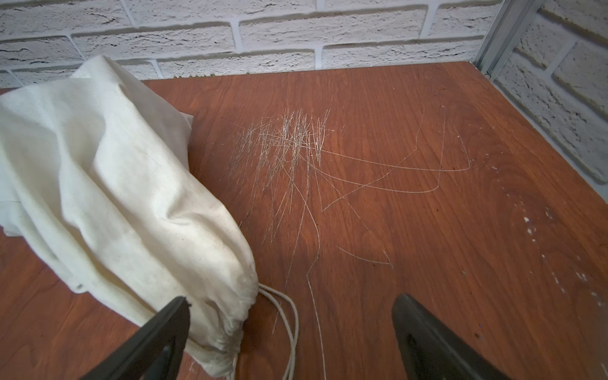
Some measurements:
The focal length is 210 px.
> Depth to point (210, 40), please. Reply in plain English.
The estimated depth of point (210, 40) from the camera is 14.9 in.
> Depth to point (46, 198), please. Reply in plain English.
The estimated depth of point (46, 198) from the camera is 4.6 in.
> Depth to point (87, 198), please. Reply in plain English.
The estimated depth of point (87, 198) from the camera is 4.7 in.
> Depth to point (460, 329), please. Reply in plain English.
The estimated depth of point (460, 329) from the camera is 5.5 in.
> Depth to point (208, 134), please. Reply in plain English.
The estimated depth of point (208, 134) from the camera is 11.4 in.
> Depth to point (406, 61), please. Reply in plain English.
The estimated depth of point (406, 61) from the camera is 15.0 in.
